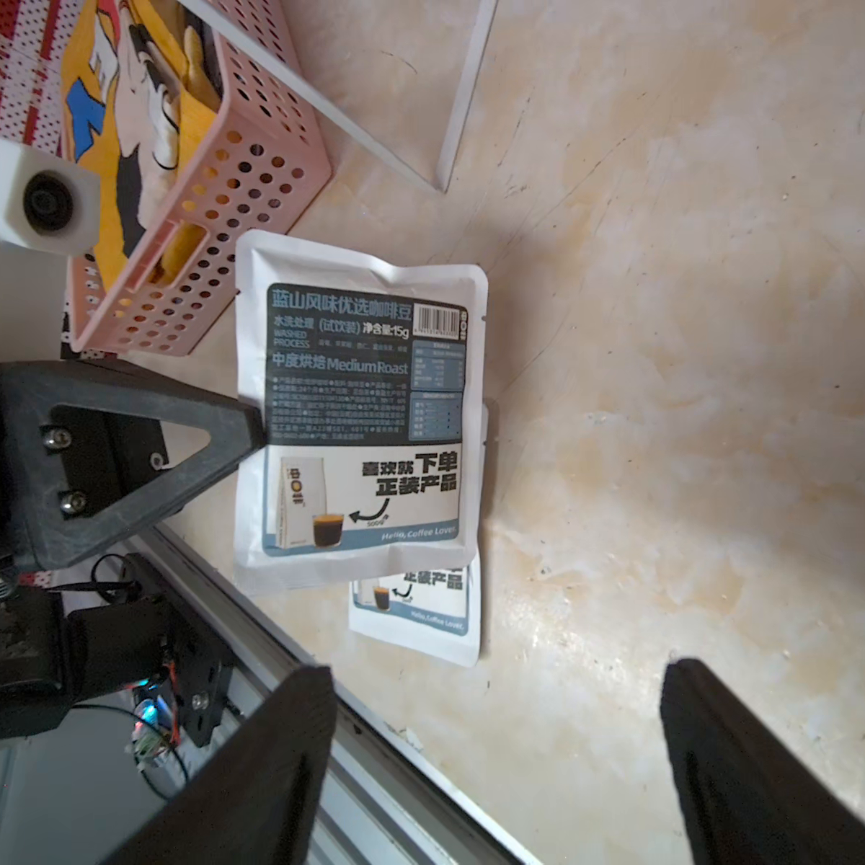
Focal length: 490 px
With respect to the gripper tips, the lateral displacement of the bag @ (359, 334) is 5.3cm to the left.
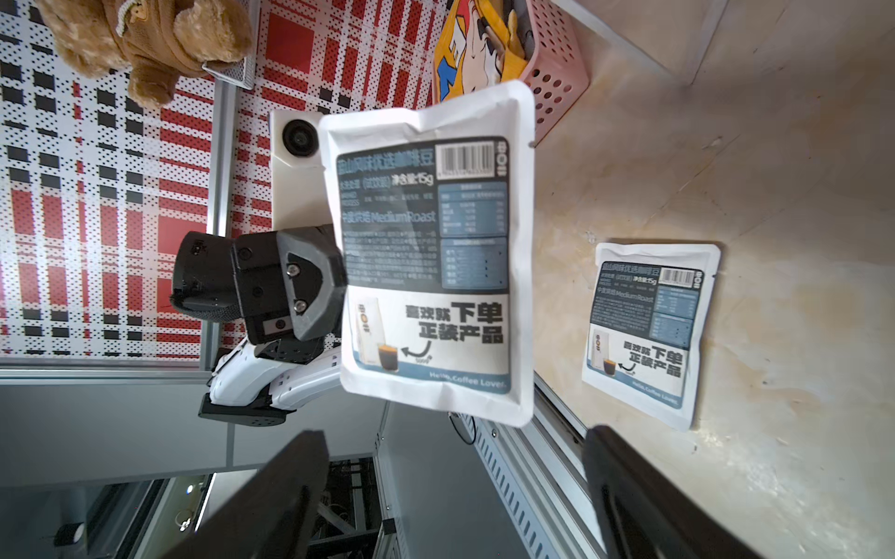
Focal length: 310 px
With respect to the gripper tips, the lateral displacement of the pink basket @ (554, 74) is 10.6cm to the right.
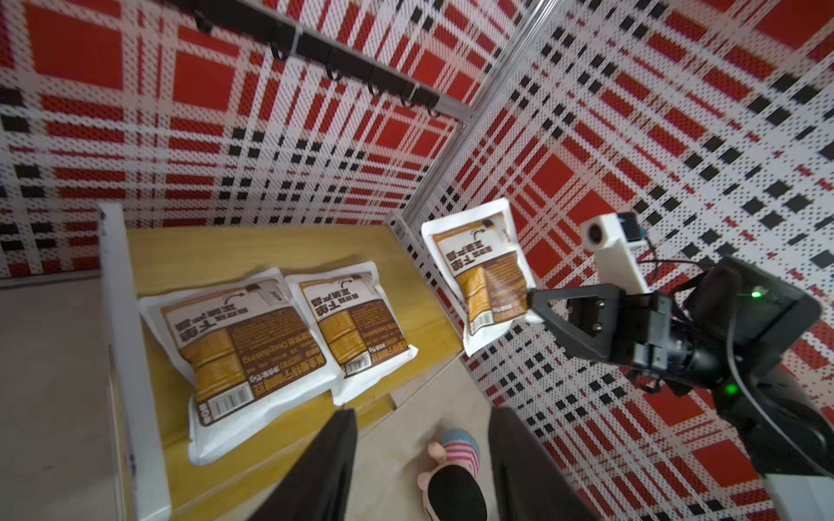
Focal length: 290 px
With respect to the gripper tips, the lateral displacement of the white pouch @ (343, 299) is 7.1cm to the left.
